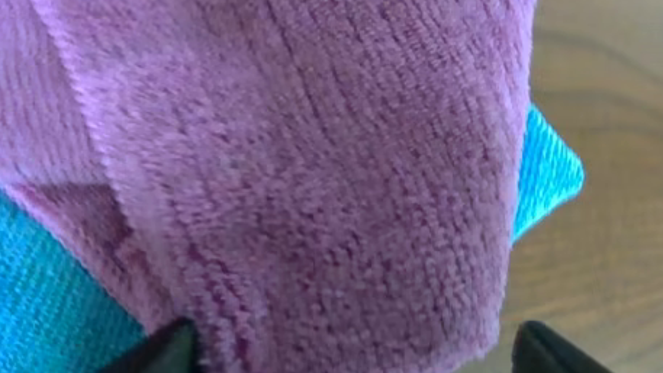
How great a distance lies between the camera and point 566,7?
0.231 metres

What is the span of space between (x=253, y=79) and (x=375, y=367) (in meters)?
0.064

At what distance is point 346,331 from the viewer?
0.092 metres

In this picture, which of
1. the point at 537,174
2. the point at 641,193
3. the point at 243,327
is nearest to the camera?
the point at 243,327

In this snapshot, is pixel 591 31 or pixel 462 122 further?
pixel 591 31

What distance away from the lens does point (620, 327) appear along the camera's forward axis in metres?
0.196

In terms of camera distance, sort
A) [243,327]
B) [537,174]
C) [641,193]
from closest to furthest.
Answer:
1. [243,327]
2. [537,174]
3. [641,193]

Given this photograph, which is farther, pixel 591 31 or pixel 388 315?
pixel 591 31

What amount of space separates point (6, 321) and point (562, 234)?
189mm

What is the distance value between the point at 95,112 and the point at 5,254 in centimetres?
3.5

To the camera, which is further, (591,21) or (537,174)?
(591,21)

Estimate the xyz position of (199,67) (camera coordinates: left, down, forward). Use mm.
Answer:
(28, -25, 100)

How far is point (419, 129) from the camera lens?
9.9cm

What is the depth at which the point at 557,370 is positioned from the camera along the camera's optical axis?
2.90 inches

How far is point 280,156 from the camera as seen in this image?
95 millimetres

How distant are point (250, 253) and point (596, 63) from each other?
0.720 feet

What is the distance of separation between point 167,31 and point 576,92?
19.3 cm

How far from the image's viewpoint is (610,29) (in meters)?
0.244

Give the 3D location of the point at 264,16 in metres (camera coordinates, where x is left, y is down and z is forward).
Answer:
(0.014, -0.037, 0.103)

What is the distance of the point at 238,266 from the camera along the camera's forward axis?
0.090 metres

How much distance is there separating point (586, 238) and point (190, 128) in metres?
0.178

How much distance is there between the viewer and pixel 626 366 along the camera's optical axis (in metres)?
0.192

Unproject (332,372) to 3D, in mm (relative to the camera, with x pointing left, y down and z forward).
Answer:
(0, 36, 90)
